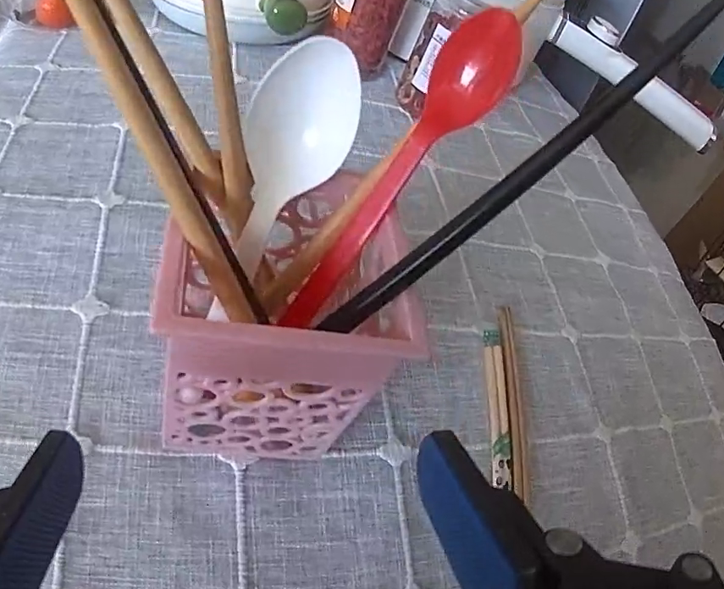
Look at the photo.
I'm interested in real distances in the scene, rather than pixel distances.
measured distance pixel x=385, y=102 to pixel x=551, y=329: 23 cm
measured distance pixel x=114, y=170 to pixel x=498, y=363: 25 cm
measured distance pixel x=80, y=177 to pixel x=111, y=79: 18 cm
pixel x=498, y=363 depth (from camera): 28 cm
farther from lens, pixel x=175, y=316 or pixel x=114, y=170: pixel x=114, y=170
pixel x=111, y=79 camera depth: 11 cm
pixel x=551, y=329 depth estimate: 32 cm
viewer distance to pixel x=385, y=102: 42 cm
